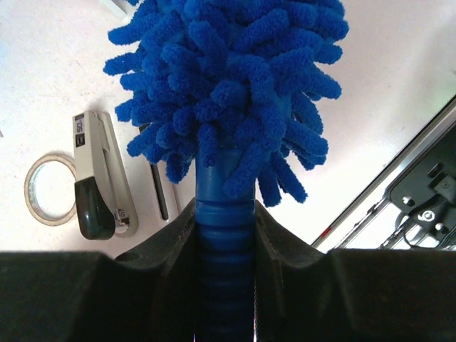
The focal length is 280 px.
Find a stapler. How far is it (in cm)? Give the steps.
Location: (105, 206)
Edge pixels: (87, 111), (111, 236)
Span in pixels = √((111 - 87)² + (236 - 111)²) = 127 px
Physical span ≈ 14.3 cm
Distance from the camera = focal length × physical span / span in pixels = 280 × 14.3 / 127 = 31.5 cm
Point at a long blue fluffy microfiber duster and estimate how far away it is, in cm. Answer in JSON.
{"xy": [222, 75], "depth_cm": 9.8}
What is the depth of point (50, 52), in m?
0.37
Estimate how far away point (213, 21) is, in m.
0.10
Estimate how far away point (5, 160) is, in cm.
38.9
